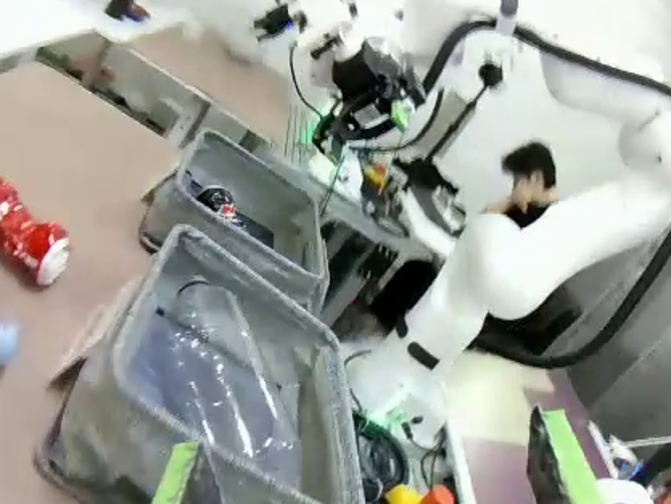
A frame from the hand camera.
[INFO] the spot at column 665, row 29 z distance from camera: 3.063 m
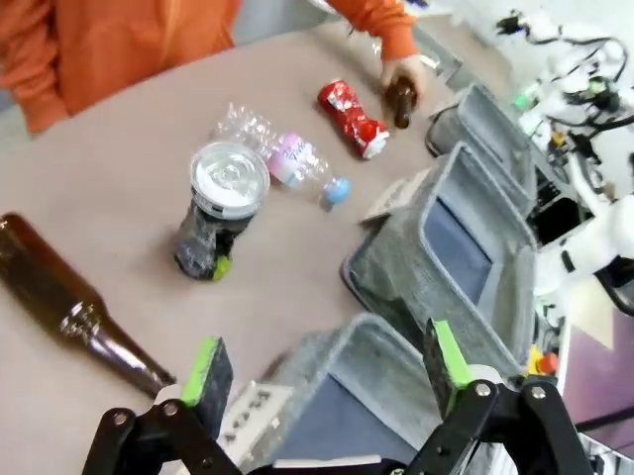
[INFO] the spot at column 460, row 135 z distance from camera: 0.581 m
